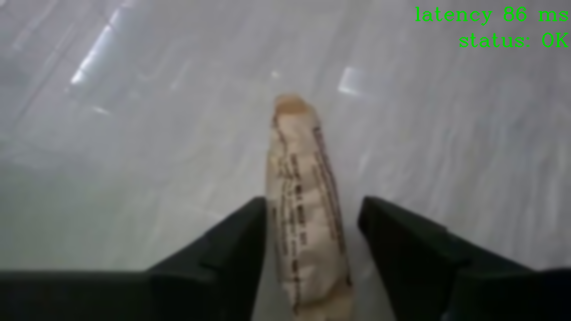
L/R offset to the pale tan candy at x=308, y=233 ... 0.4 centimeters to the left
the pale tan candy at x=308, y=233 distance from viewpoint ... 8.3 centimeters
